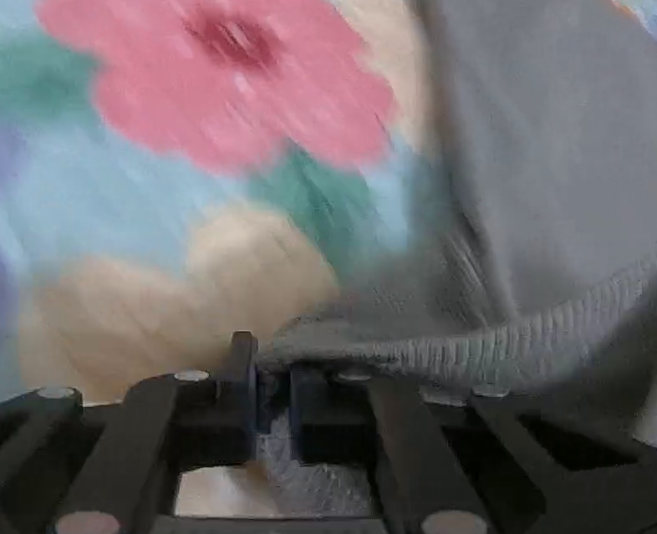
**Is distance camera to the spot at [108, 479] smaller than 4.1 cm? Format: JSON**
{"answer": false}

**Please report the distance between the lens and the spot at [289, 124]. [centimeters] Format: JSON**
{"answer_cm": 23.9}

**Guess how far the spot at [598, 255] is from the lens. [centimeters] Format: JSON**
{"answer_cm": 27.2}

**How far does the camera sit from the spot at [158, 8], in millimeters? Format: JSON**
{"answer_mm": 245}

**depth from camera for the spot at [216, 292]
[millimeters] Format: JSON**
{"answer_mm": 179}

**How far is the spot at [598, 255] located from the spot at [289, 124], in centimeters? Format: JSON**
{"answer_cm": 15.4}

